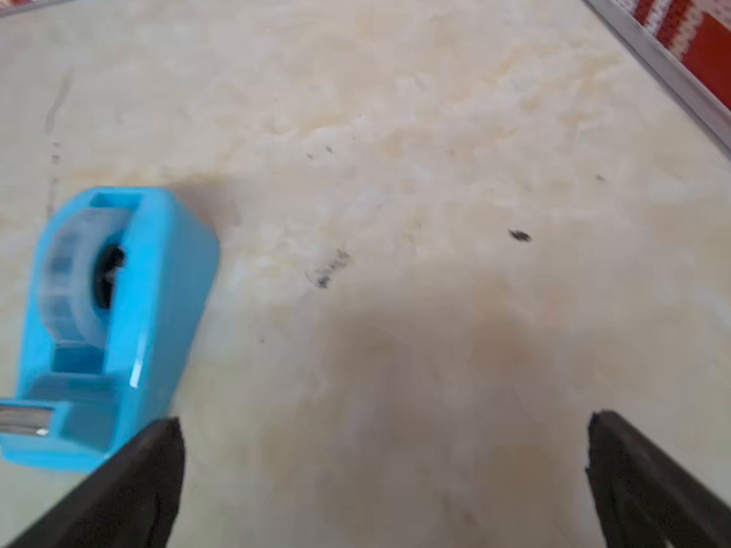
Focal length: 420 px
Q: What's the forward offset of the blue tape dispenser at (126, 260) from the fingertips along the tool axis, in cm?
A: 8
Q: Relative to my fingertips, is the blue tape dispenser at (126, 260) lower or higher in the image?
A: higher
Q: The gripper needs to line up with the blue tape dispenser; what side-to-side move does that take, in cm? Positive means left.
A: 10
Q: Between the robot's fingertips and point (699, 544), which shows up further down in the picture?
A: point (699, 544)
